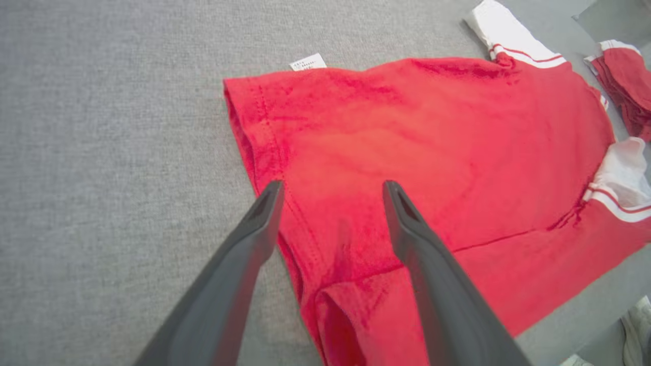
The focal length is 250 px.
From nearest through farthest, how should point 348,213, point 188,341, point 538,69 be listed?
point 188,341 < point 348,213 < point 538,69

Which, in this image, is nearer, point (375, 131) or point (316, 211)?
point (316, 211)

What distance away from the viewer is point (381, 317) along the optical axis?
13.7cm

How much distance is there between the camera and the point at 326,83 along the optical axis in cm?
17.2

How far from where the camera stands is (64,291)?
4.22 inches

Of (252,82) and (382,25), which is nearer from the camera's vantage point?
(252,82)

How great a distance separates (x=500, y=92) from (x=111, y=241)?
0.326 m

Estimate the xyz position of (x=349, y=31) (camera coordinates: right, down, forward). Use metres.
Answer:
(0.019, -0.123, 0.214)

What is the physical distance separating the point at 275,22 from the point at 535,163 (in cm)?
26.2

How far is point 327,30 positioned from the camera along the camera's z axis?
0.681 ft

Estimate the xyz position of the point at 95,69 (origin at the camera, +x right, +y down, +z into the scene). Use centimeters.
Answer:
(-14.2, -6.2, 14.3)

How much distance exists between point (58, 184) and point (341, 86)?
0.571ft

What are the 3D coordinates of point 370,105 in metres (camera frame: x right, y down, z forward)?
(0.032, -0.050, 0.187)

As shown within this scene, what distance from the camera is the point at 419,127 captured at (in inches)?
7.72

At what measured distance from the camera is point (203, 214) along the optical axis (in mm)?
134

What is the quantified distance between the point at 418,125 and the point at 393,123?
0.077ft

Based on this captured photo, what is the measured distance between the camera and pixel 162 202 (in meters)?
0.130

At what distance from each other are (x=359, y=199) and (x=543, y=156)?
20.3 centimetres

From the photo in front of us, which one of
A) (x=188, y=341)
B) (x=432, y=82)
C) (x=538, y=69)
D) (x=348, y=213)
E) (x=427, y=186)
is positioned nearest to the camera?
(x=188, y=341)

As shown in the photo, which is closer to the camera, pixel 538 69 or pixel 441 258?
pixel 441 258

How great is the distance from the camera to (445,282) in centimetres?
6.3

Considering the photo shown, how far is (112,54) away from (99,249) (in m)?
0.120

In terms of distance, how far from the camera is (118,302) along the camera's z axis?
112 millimetres
